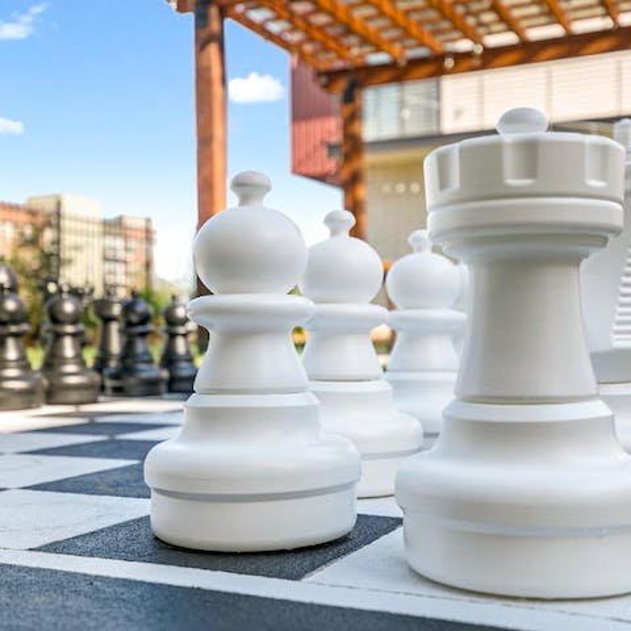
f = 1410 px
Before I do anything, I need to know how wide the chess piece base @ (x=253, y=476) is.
About 0.8 ft.
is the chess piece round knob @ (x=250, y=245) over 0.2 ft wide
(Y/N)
Y
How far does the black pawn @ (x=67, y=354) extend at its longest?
Roughly 1.2 ft at its longest.
